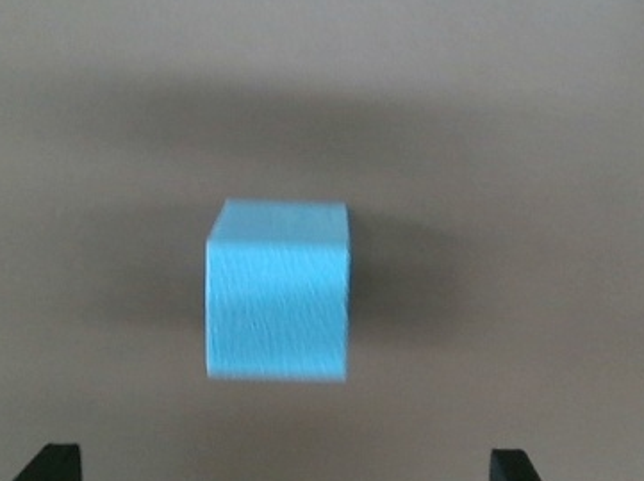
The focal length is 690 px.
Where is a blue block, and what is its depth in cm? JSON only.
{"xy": [277, 253], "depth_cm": 27.0}
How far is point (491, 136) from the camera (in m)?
0.334
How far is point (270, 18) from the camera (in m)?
0.317
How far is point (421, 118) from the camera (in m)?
0.331
